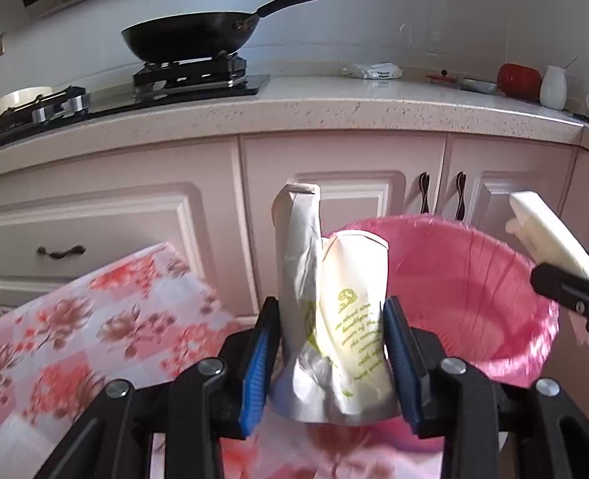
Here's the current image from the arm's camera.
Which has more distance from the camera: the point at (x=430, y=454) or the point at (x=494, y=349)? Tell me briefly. the point at (x=494, y=349)
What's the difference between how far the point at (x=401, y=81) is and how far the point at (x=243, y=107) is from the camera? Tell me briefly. Roughly 15.0 in.
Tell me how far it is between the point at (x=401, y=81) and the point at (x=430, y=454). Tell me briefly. Approximately 32.2 in.
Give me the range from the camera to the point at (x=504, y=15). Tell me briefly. The camera is 28.5 in from the point at (x=504, y=15).
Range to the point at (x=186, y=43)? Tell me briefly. Approximately 19.7 in.
